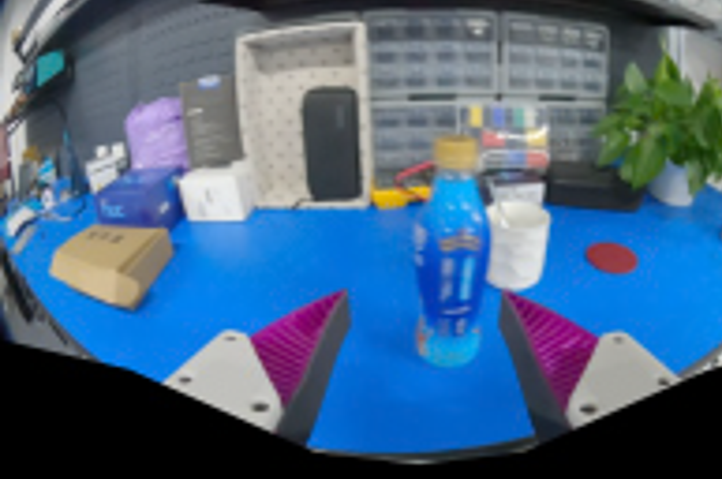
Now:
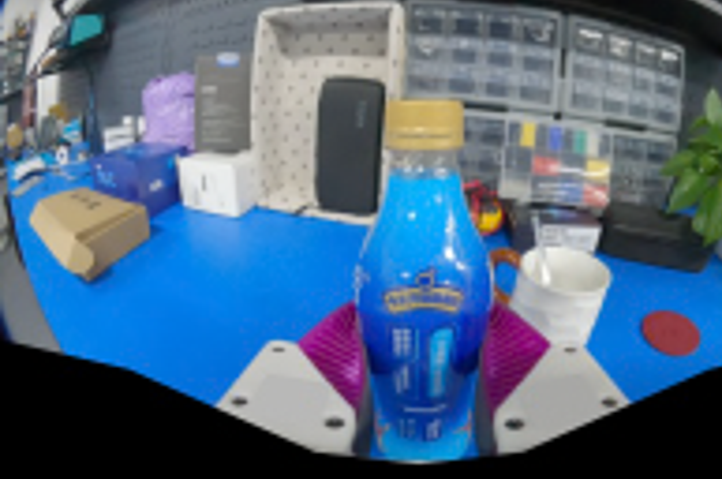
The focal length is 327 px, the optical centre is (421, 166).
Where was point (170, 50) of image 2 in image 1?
[137, 75]
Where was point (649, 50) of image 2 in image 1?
[574, 33]
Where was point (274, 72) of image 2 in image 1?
[255, 89]
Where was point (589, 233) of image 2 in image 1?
[535, 189]
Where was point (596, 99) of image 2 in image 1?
[530, 79]
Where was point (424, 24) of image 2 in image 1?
[380, 33]
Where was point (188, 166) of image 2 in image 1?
[190, 184]
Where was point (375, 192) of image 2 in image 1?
[357, 179]
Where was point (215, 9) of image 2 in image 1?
[177, 31]
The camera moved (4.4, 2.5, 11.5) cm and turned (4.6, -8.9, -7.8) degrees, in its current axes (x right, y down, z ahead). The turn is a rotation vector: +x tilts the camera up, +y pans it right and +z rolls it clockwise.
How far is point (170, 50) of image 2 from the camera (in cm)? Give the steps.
Match in image 1: (137, 75)
Lens distortion: too large to triangulate
Depth ≈ 76.8 cm
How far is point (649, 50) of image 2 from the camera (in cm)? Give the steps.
Match in image 1: (574, 33)
Lens distortion: too large to triangulate
Depth ≈ 47.7 cm
